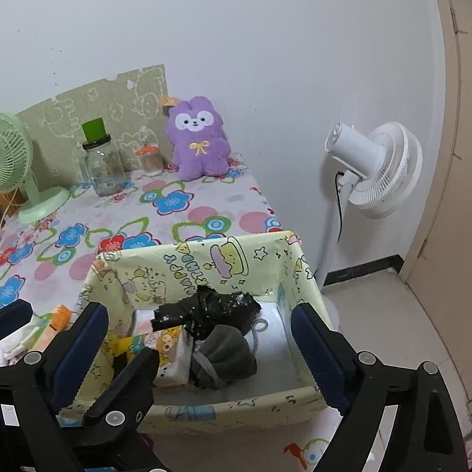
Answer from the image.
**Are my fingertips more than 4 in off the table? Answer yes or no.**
Yes

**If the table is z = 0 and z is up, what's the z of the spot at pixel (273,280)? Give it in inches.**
1.5 in

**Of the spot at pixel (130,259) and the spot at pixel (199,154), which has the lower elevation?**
The spot at pixel (199,154)

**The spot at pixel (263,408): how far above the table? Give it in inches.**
3.6 in

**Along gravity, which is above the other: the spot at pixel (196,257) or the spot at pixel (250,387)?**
The spot at pixel (196,257)

